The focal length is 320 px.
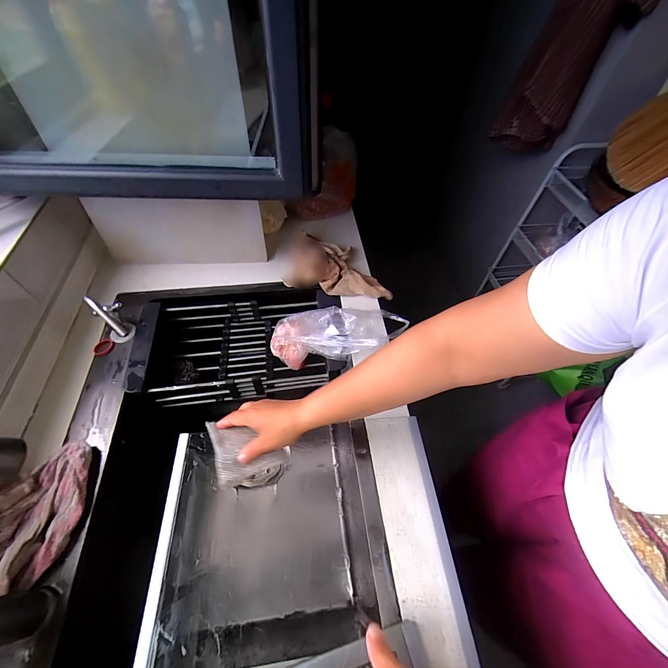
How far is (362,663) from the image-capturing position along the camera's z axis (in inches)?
13.22

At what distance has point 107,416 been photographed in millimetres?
489

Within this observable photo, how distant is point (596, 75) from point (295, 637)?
4.424 feet

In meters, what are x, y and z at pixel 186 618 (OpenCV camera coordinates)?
(-0.166, 0.320, 0.356)

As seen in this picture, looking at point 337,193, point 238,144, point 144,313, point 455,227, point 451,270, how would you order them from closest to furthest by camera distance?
point 144,313 → point 337,193 → point 238,144 → point 455,227 → point 451,270

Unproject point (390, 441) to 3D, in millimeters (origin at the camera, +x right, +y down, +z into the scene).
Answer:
(85, 161, 475)

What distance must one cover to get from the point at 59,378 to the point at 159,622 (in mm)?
406

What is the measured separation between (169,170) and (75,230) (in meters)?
0.281

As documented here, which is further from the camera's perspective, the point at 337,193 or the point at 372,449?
the point at 337,193

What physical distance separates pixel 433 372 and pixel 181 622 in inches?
15.55

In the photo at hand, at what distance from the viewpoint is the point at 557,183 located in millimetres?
939

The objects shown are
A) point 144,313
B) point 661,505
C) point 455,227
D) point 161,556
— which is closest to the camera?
point 661,505

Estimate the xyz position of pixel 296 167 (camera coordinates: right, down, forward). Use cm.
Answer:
(-5.8, -25.7, 49.0)

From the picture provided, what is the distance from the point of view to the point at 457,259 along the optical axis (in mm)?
1617

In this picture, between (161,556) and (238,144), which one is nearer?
(161,556)

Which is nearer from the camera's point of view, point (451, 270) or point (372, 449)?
point (372, 449)

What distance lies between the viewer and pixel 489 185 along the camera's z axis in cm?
121.5

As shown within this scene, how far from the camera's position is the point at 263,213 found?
704 millimetres

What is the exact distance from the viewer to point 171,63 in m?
0.815

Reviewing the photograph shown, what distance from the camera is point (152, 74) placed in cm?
79.4

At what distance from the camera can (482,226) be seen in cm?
143.1

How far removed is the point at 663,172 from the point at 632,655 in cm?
92.9

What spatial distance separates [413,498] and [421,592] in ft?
0.328
